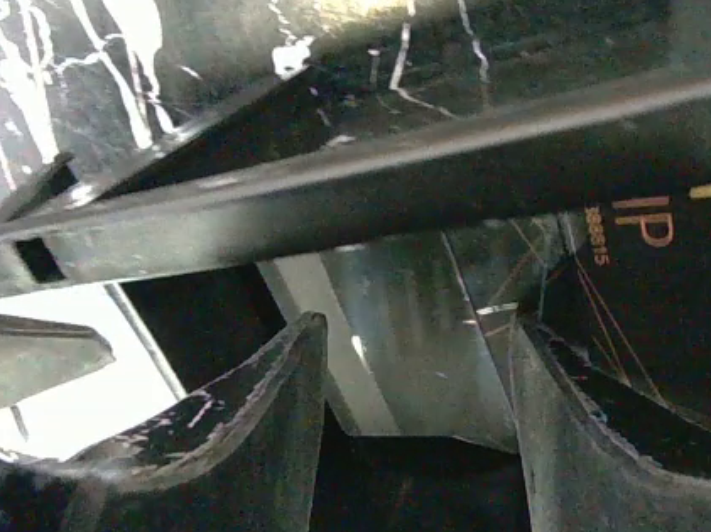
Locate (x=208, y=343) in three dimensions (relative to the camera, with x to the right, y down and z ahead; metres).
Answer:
(-0.036, 0.019, 0.168)

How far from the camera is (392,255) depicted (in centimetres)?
16.1

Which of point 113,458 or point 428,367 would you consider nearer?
point 113,458

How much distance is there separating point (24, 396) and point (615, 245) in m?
0.17

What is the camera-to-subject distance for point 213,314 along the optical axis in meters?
0.17

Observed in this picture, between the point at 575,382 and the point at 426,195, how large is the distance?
0.05 m

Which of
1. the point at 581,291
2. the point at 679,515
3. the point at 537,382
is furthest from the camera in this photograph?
the point at 581,291

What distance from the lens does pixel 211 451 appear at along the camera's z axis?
7.8cm

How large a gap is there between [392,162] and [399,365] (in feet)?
0.39

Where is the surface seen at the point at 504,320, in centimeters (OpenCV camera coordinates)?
(3.5, 1.3, 15.4)

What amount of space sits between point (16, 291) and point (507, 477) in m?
0.12

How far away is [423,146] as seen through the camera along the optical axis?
63mm

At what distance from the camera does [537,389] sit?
11.1 centimetres

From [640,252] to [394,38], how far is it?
68 mm

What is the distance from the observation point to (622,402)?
89 mm

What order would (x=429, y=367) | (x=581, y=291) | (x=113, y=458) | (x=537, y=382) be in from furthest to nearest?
1. (x=429, y=367)
2. (x=581, y=291)
3. (x=537, y=382)
4. (x=113, y=458)

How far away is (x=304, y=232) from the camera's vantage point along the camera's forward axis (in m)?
0.07

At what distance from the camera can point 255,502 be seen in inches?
3.49

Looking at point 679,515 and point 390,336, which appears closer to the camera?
point 679,515

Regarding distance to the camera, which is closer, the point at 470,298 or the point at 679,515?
the point at 679,515

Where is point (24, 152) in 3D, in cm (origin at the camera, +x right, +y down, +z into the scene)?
(-9.6, -3.3, 20.3)

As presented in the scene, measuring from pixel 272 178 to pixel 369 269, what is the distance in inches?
3.79

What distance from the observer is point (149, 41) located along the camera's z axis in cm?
16.5
